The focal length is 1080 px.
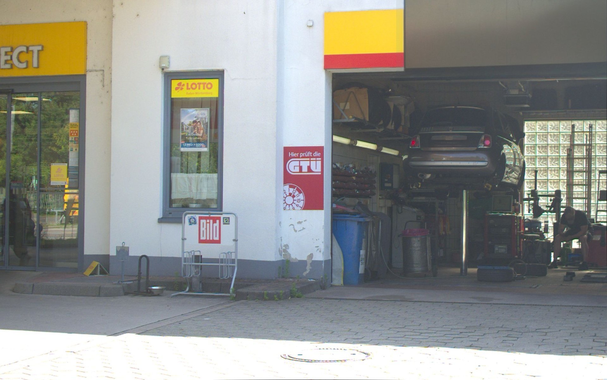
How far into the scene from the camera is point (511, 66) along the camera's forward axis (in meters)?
14.6

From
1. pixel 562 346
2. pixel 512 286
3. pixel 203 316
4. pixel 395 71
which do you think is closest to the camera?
pixel 562 346

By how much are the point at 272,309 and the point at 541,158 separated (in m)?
11.8

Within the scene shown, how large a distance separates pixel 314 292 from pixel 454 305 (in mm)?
2084

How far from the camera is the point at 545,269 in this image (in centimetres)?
1866

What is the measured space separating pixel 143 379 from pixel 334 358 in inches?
70.7

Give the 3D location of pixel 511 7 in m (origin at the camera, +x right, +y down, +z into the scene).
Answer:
(2.84, -2.39, 14.65)

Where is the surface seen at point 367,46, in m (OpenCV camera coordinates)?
(0.92, -1.95, 15.21)

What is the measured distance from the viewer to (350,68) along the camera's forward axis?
15.3 meters

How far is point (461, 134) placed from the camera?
57.0 feet

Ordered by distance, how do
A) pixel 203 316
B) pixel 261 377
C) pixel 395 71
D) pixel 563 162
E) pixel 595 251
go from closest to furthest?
pixel 261 377 < pixel 203 316 < pixel 395 71 < pixel 595 251 < pixel 563 162

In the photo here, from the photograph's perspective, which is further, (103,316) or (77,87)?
(77,87)

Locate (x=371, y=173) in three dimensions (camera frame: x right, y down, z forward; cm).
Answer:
(118, -21, 1830)

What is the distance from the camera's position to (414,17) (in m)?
15.0

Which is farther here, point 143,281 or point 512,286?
point 512,286

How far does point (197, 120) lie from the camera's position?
51.8 feet

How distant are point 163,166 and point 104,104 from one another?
4.94ft

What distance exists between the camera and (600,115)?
74.7 ft

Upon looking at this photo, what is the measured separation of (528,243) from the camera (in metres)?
22.3

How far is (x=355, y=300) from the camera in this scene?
14.0 metres

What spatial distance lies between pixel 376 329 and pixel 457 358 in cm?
210

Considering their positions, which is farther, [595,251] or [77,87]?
[595,251]

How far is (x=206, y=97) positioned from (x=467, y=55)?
12.5ft
